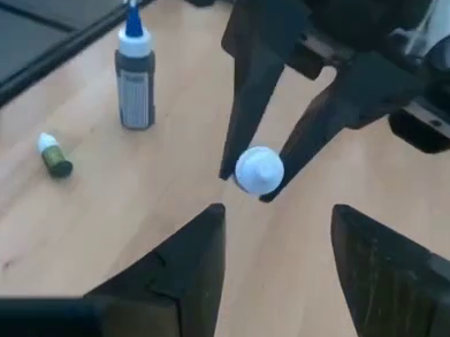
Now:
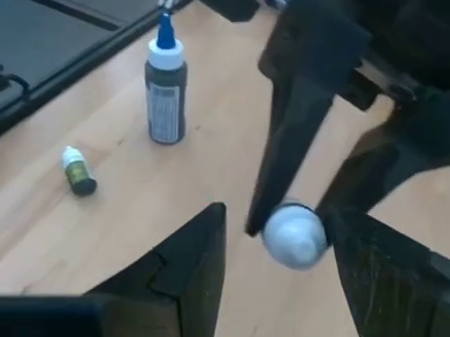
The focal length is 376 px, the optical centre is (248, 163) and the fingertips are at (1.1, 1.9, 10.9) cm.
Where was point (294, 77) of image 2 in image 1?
[251, 50]
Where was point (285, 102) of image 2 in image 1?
[246, 71]
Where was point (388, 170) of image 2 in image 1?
[329, 122]
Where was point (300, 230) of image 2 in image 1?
[263, 161]
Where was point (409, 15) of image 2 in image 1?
out of view
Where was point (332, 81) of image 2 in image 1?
[282, 52]
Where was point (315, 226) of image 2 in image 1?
[276, 159]
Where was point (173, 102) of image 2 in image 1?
[142, 89]
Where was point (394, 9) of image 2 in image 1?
out of view
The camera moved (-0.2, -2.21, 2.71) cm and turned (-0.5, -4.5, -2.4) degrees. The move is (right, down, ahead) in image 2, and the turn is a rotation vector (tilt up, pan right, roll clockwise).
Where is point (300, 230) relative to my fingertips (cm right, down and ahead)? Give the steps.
Match in image 1: (263, 161)
Lens distortion: small
Without the rotation = (263, 161) rotated by (0.5, 4.5, 2.4) degrees = (293, 159)
Parallax in y = 159 − 230 = -71 px
Pixels from centre = 159 − 163 = -4 px
Depth = (focal length × move down − pixels from centre × move ahead) ÷ parallax = (376 × (-2.21) − (-4) × 2.71) ÷ (-71) = (-830.96 − (-10.84)) ÷ (-71) = -820.12 ÷ (-71) = 11.6 cm
Right of the camera = (x − centre x) × depth ÷ focal length = (300 − 248) × 11.6 ÷ 376 = 1.6 cm
Down from the camera = (y − centre y) × depth ÷ focal length = (230 − 163) × 11.6 ÷ 376 = 2.1 cm
From the fingertips = (right, down, depth) − fingertips = (1.6, 2.1, 11.6) − (1.1, 1.9, 10.9) = (0.5, 0.2, 0.7) cm
Is that point where the fingertips would close? yes
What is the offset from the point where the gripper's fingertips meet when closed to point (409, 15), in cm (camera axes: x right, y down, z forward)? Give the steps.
Match in image 1: out of view, so can't triangulate
Depth ≈ 13.1 cm
Right of the camera = (x − centre x) × depth ÷ focal length = (409 − 248) × 13.1 ÷ 376 = 5.6 cm
Down from the camera = (y − centre y) × depth ÷ focal length = (15 − 163) × 13.1 ÷ 376 = -5.2 cm
From the fingertips = (right, down, depth) − fingertips = (5.6, -5.2, 13.1) − (1.1, 1.9, 10.9) = (4.5, -7.1, 2.2) cm
Is that point where the fingertips would close? no
